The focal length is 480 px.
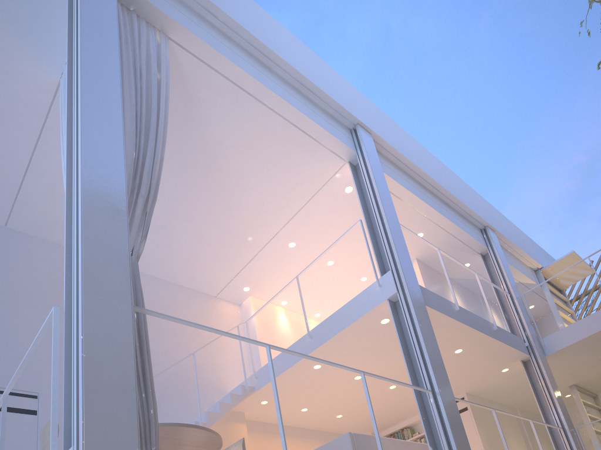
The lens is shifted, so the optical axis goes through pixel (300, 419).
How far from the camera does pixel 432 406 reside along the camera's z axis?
104 inches

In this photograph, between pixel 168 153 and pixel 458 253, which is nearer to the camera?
pixel 168 153

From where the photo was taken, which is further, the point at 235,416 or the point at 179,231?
the point at 235,416

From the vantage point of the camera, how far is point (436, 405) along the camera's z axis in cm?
263

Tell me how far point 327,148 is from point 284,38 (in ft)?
2.20

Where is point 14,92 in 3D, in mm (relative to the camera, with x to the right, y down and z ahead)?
(-1552, -1771, 2620)

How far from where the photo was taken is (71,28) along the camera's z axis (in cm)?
202

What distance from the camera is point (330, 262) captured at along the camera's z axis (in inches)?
172

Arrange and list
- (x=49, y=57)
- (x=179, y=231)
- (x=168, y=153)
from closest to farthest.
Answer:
(x=49, y=57) < (x=168, y=153) < (x=179, y=231)

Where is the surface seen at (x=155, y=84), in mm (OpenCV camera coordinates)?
(-665, -1540, 2218)

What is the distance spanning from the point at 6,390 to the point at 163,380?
6.25 feet

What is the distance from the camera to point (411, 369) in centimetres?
281

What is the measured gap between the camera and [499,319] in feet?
17.7

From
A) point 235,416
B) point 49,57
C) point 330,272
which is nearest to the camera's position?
point 49,57

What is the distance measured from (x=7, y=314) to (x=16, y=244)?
60cm

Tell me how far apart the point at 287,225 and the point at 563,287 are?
379 centimetres

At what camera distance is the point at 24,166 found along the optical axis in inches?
119

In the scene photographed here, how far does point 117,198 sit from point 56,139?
1801mm

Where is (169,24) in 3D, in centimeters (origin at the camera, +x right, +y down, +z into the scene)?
(-66, -200, 245)

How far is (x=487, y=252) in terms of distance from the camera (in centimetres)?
463

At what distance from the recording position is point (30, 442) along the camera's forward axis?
2966mm

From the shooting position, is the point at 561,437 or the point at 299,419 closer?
the point at 561,437

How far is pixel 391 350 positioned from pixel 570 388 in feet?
8.40
